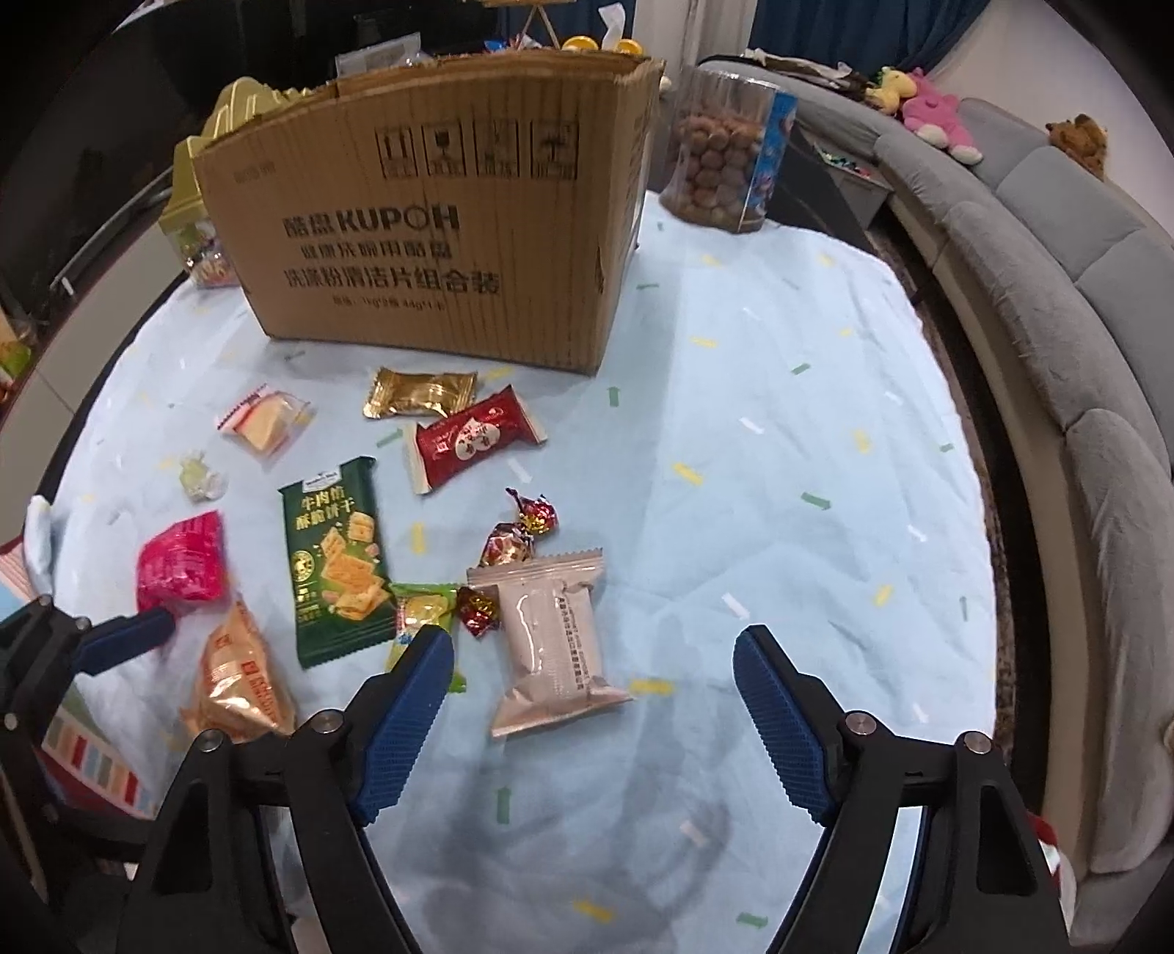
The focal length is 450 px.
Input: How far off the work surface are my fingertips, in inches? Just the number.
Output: 1.7
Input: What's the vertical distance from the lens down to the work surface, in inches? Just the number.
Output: 6.8
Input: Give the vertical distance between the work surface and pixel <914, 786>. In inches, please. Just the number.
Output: 4.3
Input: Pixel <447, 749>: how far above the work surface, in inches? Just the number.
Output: 0.0
